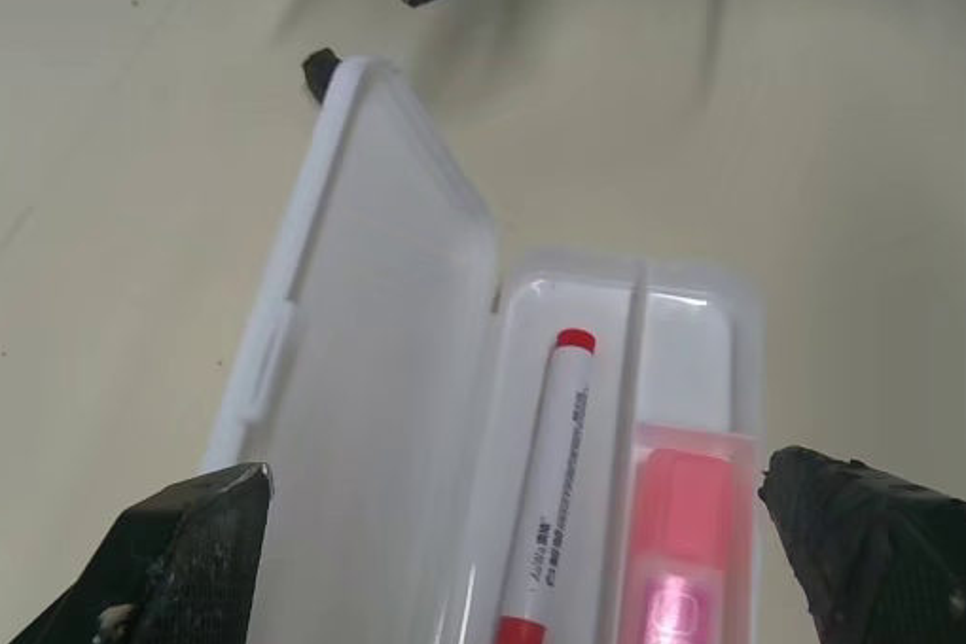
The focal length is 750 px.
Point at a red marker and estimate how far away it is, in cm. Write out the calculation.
Location: (533, 561)
Opposite edges: (515, 529), (563, 537)
Apparent size = sqrt((563 - 515)**2 + (537 - 529)**2) = 49 px
True size ~ 1.4 cm
Depth = focal length * true size / apparent size = 750 * 1.4 / 49 = 21.4 cm
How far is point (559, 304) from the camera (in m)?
0.249
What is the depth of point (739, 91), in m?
0.291
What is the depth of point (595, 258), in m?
0.253
